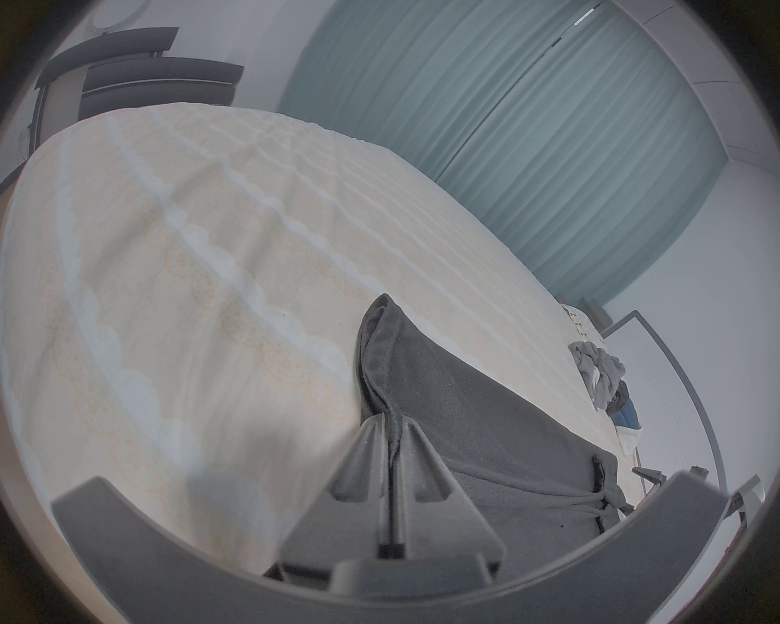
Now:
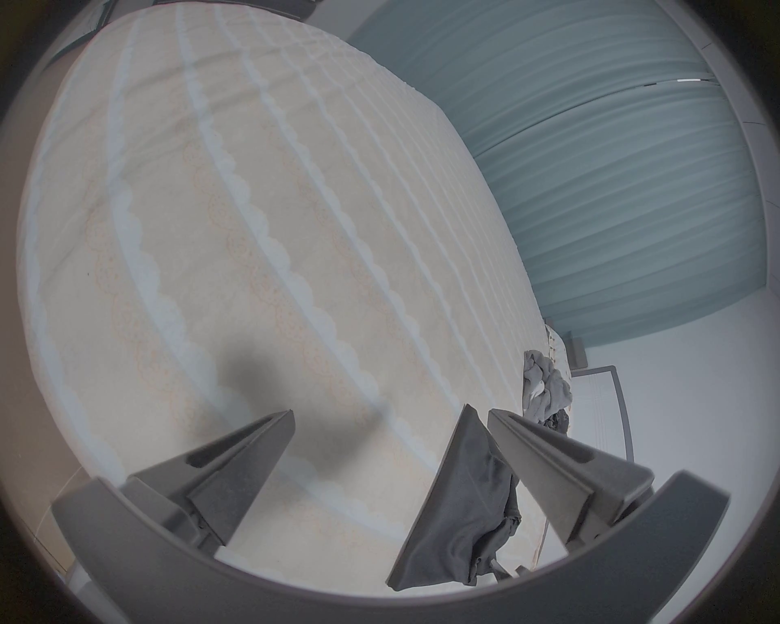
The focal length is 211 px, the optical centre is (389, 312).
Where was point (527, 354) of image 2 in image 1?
[571, 347]
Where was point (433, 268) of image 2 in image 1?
[504, 333]
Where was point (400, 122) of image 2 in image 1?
[391, 187]
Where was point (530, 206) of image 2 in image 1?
[502, 204]
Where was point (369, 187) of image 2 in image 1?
[434, 288]
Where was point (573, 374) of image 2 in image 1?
[604, 336]
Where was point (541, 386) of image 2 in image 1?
[597, 372]
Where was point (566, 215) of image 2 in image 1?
[537, 198]
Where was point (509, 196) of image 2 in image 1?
[479, 202]
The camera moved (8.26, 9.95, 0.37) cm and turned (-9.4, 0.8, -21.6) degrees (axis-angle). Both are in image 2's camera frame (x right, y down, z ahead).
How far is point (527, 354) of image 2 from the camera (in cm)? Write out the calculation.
Match in image 1: (571, 347)
Lens distortion: too large to triangulate
Estimated depth ≈ 55.9 cm
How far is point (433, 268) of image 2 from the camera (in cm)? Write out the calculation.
Match in image 1: (504, 333)
Lens distortion: too large to triangulate
Estimated depth ≈ 27.2 cm
